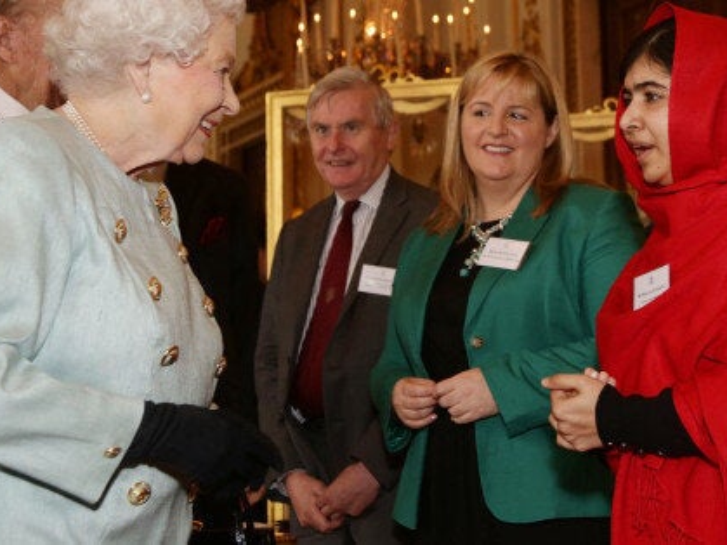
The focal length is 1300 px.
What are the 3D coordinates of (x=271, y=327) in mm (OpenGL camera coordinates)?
(-290, -172, -4103)

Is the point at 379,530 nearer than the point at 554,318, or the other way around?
the point at 554,318

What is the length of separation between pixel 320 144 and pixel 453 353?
135 centimetres

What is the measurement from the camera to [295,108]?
18.6 ft

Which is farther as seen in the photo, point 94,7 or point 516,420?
point 516,420

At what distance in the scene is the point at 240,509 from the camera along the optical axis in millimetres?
2428

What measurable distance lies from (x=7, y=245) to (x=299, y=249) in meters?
2.38

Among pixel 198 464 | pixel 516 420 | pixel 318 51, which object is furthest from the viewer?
pixel 318 51

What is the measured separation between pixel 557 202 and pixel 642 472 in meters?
0.95

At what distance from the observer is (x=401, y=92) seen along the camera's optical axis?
19.1ft

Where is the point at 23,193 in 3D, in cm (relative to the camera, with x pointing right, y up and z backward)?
(-47, 11, -180)

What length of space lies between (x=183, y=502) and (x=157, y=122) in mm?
599

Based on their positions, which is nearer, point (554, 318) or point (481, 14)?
point (554, 318)

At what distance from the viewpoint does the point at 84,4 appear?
198 centimetres

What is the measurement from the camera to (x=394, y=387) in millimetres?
3079

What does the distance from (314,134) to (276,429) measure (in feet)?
3.33

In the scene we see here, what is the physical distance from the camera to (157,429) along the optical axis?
5.93ft

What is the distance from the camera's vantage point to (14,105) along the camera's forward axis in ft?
9.20

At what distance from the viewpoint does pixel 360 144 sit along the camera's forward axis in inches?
162

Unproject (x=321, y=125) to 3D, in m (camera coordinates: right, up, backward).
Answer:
(-0.14, 0.48, -4.27)

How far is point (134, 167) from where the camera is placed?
6.84 ft

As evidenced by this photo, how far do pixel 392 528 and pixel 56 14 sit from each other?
1918mm

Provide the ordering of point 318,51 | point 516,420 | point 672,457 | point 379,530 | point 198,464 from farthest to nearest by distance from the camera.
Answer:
point 318,51 → point 379,530 → point 516,420 → point 672,457 → point 198,464
